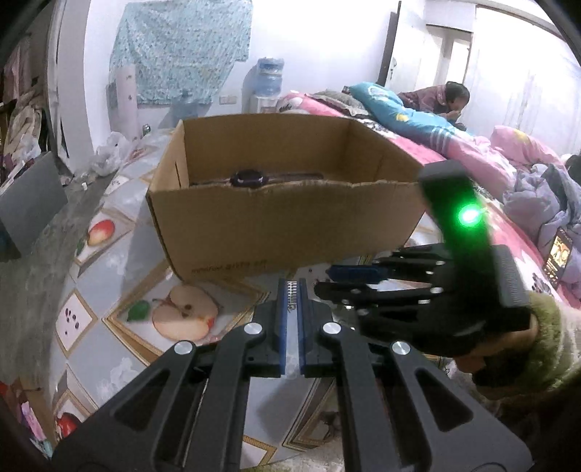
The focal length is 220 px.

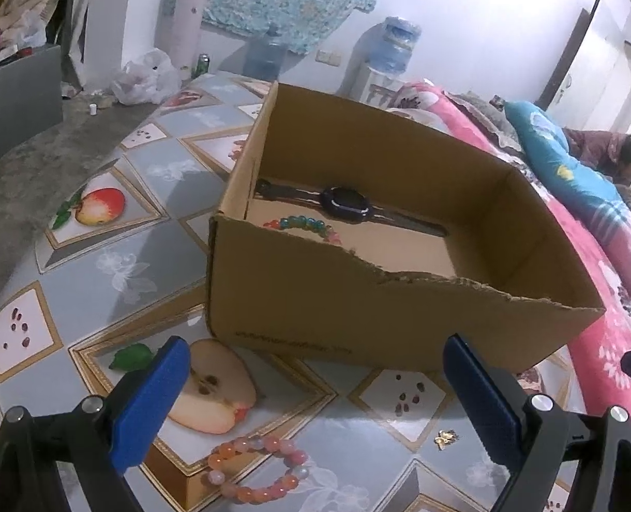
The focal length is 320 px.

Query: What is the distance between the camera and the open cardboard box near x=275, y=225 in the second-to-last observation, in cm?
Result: Roughly 18.7 cm from the viewpoint.
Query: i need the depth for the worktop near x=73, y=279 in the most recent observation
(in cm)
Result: I'd estimate 19.2 cm.
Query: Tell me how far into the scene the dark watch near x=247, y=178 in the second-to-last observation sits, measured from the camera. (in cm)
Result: I'd say 34.1 cm.
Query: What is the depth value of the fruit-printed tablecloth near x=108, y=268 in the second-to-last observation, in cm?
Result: Its depth is about 19.7 cm.
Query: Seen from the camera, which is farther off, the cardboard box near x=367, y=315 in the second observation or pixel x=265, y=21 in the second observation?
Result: I think pixel x=265, y=21 in the second observation.
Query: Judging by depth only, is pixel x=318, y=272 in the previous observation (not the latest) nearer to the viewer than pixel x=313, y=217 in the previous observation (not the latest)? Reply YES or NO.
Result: NO
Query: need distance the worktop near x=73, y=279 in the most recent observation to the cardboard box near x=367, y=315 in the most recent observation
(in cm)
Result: Roughly 21.7 cm.
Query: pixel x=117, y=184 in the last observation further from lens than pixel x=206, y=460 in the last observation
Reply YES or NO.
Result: YES
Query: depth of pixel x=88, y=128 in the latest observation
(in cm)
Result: Close to 109.1 cm.
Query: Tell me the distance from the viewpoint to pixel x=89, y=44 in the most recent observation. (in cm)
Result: Roughly 111.8 cm from the viewpoint.
